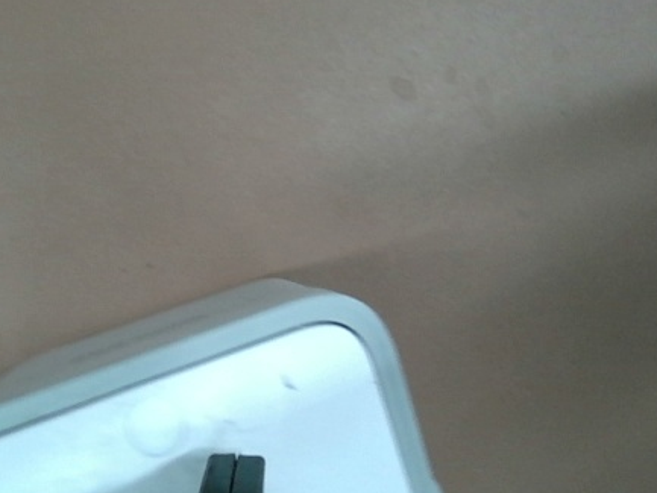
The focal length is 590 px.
Say the depth of pixel [2, 202]. Tell me briefly. Around 25.4 centimeters.
Which is more close to camera, pixel [430, 237] or pixel [102, 467]? Tell me briefly. Closer: pixel [102, 467]
Estimate, in the real 3D scene, the distance from pixel [304, 401] to pixel [66, 448]. Tell me briefly. Roughly 6.5 centimeters.
Okay, pixel [540, 50] versus pixel [66, 448]: which one's closer to the camera? Tell me briefly. Pixel [66, 448], by the look of it.
Given 10 centimeters, is pixel [304, 401] nearer the camera than that? no
Work out how far pixel [210, 414] is from the camera's viewpoint. Tell me briefly. Around 15.6 centimeters.
